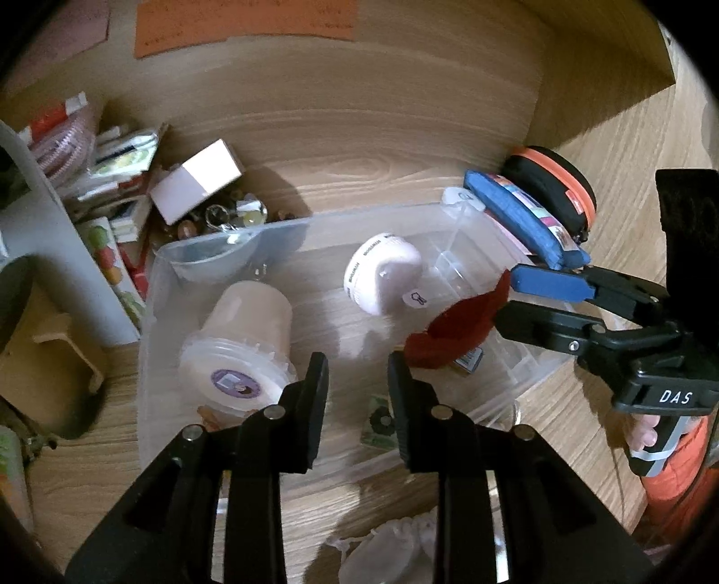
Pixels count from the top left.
Q1. When you look at this photo, can you tell me which of the two, the spot at (193, 81) or the spot at (473, 433), is positioned farther away from the camera that took it?
A1. spot at (193, 81)

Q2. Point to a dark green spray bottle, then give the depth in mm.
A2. not in the image

Q3. From where this photo was taken, how far away is the spot at (501, 356)? (in mm) Digits only.
A3. 212

Q4. Find the round pinkish-white case. Give the pixel, then the depth in mm.
A4. (384, 276), 188 mm

Q5. At which pixel can you see a pale lidded tub, and how far away, in mm?
A5. (243, 346), 119 mm

Q6. Point to a small green packet.
A6. (380, 420)

